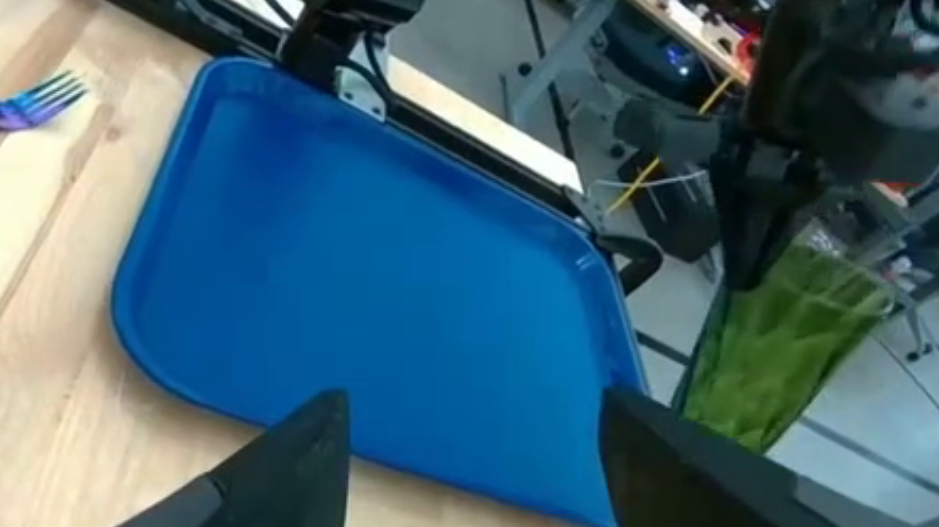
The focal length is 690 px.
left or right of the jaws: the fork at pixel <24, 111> Left
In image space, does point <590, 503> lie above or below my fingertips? Below
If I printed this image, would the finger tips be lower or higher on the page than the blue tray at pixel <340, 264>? Lower
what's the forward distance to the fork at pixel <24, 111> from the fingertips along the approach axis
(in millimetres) 348 mm
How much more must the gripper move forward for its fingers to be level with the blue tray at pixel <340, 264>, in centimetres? 39.1 cm
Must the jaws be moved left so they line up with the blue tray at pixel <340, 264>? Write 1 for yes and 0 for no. 1
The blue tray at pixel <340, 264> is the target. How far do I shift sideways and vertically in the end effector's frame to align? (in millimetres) Left 59 mm / down 100 mm
